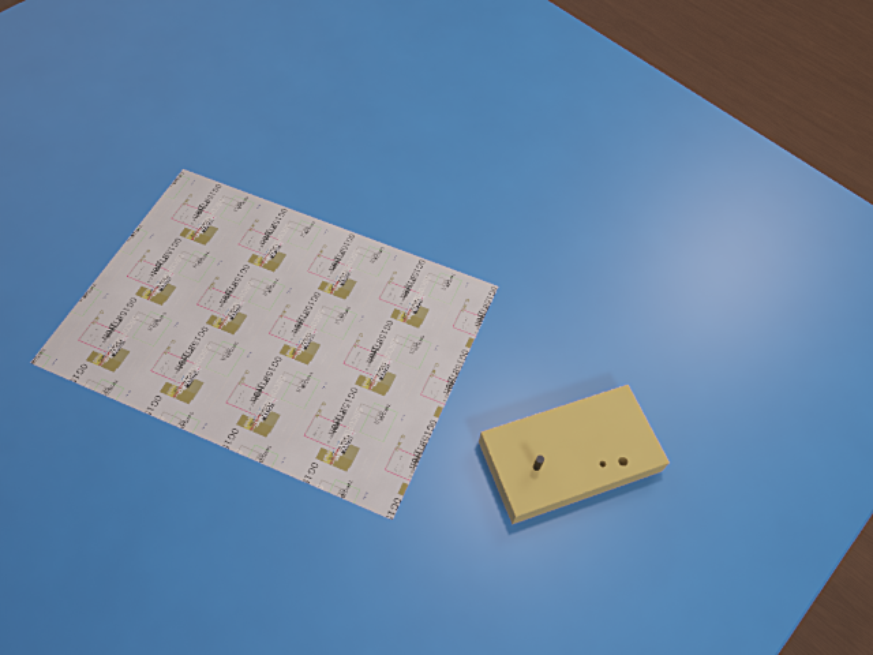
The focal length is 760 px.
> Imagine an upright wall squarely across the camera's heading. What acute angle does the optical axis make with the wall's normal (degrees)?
Around 60°.
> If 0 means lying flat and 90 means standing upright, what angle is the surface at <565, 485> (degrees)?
Around 0°.
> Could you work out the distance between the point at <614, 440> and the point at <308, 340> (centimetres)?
Around 24.1 cm.
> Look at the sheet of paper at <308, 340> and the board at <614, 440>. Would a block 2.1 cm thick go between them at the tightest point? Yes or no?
Yes.
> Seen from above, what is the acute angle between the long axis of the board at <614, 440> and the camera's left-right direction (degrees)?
Around 20°.
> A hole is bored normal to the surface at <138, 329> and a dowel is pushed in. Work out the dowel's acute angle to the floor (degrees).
Around 90°.
